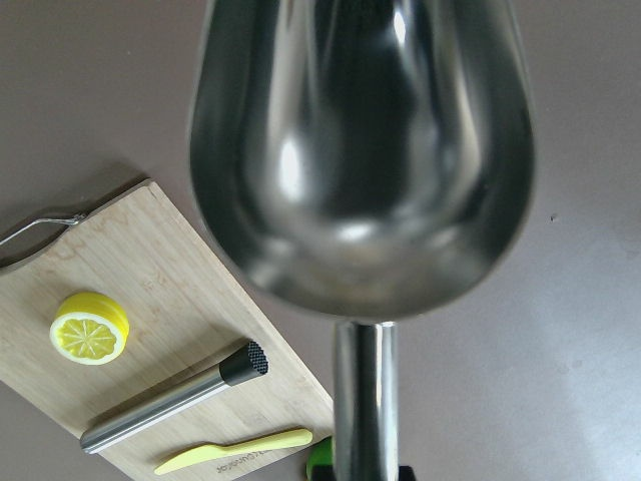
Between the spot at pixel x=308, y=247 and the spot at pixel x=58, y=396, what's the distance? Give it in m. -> 0.431
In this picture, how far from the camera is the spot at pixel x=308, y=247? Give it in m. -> 0.122
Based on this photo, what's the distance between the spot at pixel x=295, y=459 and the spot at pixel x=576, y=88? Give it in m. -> 0.470
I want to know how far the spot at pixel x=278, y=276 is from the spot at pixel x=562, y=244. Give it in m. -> 0.381
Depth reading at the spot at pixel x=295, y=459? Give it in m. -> 0.535
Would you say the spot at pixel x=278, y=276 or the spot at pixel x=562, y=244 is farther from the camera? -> spot at pixel x=562, y=244
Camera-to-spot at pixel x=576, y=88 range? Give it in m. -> 0.357
